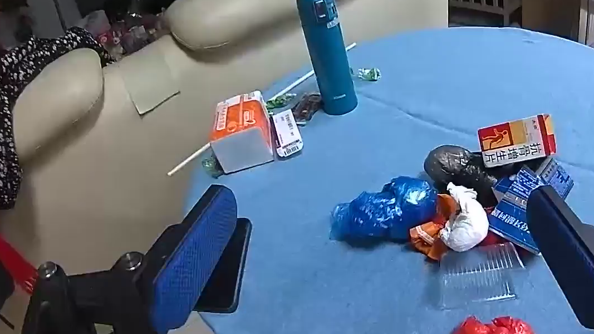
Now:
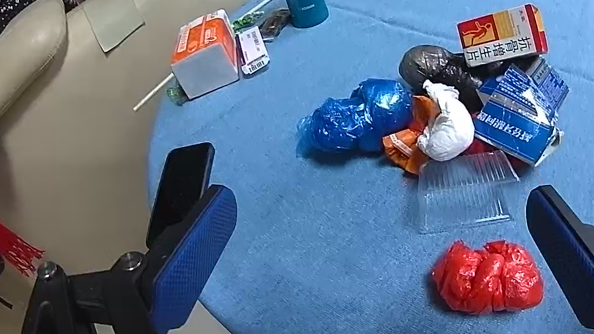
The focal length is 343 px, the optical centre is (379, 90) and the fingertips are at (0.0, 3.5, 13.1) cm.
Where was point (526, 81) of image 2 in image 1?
[535, 181]
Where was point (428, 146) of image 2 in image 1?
[449, 239]
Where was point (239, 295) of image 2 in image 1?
out of view
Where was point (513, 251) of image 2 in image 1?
[516, 325]
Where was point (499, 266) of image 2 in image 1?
out of view
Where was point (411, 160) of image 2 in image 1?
[433, 248]
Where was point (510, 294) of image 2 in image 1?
out of view
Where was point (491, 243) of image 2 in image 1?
[499, 318]
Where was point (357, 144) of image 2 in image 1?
[387, 233]
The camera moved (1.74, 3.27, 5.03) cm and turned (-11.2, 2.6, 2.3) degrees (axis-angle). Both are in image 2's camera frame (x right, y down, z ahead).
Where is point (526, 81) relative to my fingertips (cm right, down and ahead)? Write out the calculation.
Same point in image 1: (535, 181)
Lens distortion: too large to triangulate
Estimated depth ≈ 30.7 cm
Right of the camera ≈ 14.1 cm
Down from the camera ≈ -0.8 cm
From the fingertips = (right, down, depth) - fingertips = (14.1, -0.8, 30.7) - (0.0, 3.5, 13.1) = (14.1, -4.3, 17.6) cm
Would closing now pinch that exact spot? no
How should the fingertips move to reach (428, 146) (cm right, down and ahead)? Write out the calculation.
Same point in image 1: (449, 239)
Lens distortion: too large to triangulate
Estimated depth ≈ 27.0 cm
Right of the camera ≈ 4.0 cm
Down from the camera ≈ 4.5 cm
From the fingertips = (right, down, depth) - fingertips = (4.0, 4.5, 27.0) - (0.0, 3.5, 13.1) = (4.0, 1.0, 13.9) cm
Would closing now pinch that exact spot? no
